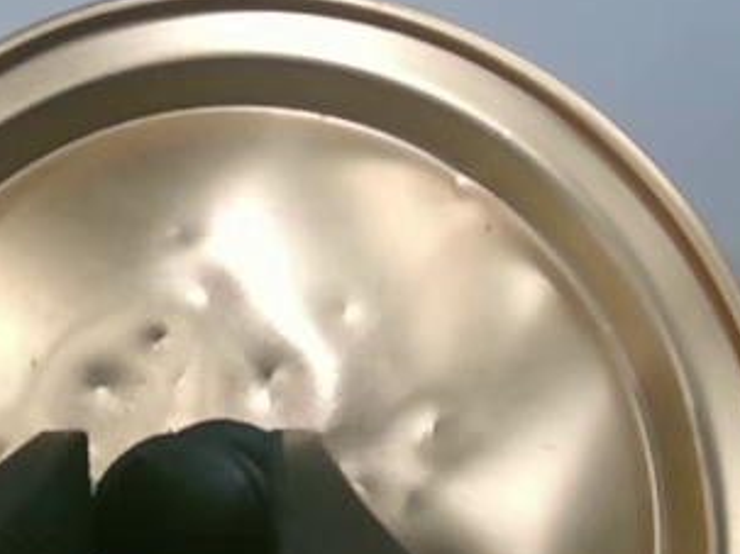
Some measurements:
Question: Estimate the distance between the camera and point 186,164. A rough figure will do.
Answer: Point 186,164 sits about 15 cm away.

Question: Out of the gold lid @ 462,308 and point 707,30, which one is the farther away?
Answer: Point 707,30 is further.

Question: Checking: how far is point 416,74 from my camera right now? A rough figure will do.
Answer: 15 cm.

Question: Depth of point 262,325 from the viewer? A rough figure will do.
Answer: About 15 cm.

Question: Measure how far the gold lid @ 462,308 and point 262,325 are from each other. A rough figure will do.
Answer: It's about 3 cm.

Question: distance from camera to point 196,147? A rough figure will do.
Answer: The camera is 15 cm from point 196,147.

